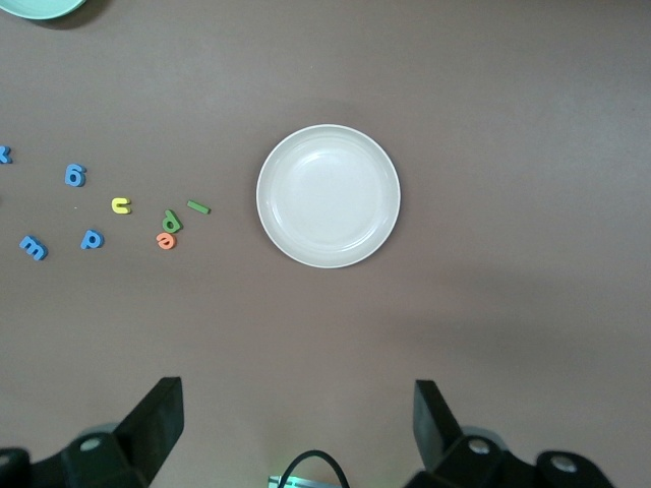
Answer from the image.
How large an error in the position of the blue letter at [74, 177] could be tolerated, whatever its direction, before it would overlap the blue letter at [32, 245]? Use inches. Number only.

4

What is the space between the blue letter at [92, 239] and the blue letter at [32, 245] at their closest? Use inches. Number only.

2

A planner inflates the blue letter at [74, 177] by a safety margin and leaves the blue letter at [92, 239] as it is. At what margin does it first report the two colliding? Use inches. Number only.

3

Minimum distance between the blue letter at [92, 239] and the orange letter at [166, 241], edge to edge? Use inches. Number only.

4

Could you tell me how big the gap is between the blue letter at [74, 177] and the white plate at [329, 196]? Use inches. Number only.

11

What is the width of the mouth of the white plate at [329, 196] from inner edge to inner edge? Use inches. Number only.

7

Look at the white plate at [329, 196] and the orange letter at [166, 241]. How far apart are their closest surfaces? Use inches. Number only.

6

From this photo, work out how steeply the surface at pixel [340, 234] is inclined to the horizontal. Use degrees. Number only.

1

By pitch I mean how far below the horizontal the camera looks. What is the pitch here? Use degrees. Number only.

77

